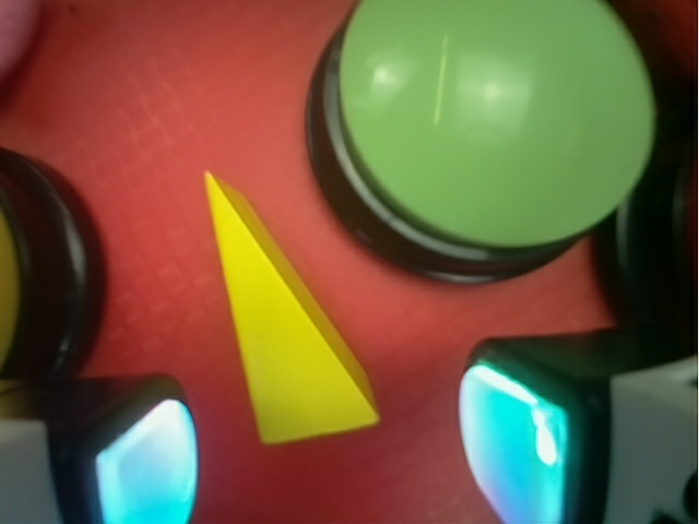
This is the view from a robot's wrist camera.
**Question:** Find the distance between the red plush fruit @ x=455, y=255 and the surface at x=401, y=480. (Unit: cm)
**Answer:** not found

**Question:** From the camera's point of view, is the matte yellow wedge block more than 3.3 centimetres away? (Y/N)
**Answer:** Y

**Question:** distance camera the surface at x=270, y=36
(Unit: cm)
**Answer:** 10.6

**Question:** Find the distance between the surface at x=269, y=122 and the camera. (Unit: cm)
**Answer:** 10.6

